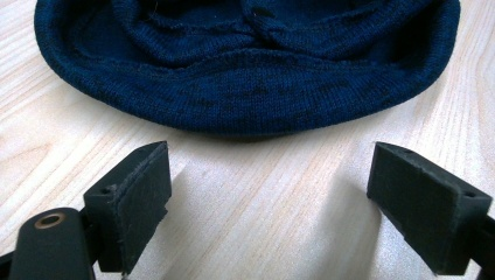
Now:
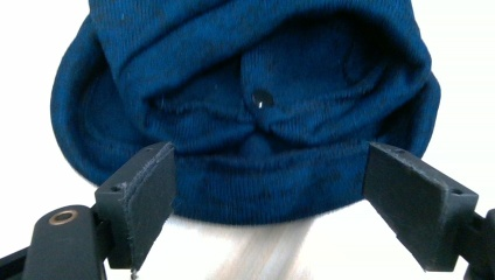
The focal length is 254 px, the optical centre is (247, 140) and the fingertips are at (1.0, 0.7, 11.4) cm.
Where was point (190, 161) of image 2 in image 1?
[180, 70]
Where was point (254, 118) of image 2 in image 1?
[253, 28]
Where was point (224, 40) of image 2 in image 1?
out of view
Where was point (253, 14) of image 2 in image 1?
out of view
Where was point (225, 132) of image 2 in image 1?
[221, 40]
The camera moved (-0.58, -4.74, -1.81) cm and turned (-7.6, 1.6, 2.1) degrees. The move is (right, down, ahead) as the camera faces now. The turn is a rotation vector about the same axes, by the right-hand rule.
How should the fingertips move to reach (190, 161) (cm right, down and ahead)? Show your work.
Match in image 1: (180, 70)
Lens distortion: small
Corrected for the turn = (180, 70) rotated by (7.6, -1.6, -2.1) degrees = (166, 34)
Shift in y = 34 - 161 = -127 px
Pixels from centre = 34 - 140 = -106 px
Depth = (focal length × move down - pixels from centre × move ahead) / shift = (254 × (-4.74) - (-106) × (-1.81)) / (-127) = (-1203.96 - 191.86) / (-127) = -1395.82 / (-127) = 11.0 cm
Right of the camera = (x - centre x) × depth / focal length = (190 - 247) × 11.0 / 254 = -2.5 cm
Down from the camera = (y - centre y) × depth / focal length = (161 - 140) × 11.0 / 254 = 0.9 cm
Offset = (right, down, depth) - fingertips = (-2.5, 0.9, 11.0) - (1.0, 0.7, 11.4) = (-3.5, 0.2, -0.4) cm
Would the fingertips close on that exact spot? maybe
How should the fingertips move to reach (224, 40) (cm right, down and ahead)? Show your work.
Match in image 1: out of view, so can't triangulate
Estimated depth ≈ 12.3 cm
Right of the camera = (x - centre x) × depth / focal length = (224 - 247) × 12.3 / 254 = -1.1 cm
Down from the camera = (y - centre y) × depth / focal length = (40 - 140) × 12.3 / 254 = -4.8 cm
Offset = (right, down, depth) - fingertips = (-1.1, -4.8, 12.3) - (1.0, 0.7, 11.4) = (-2.1, -5.5, 0.9) cm
Would the fingertips close on that exact spot? no
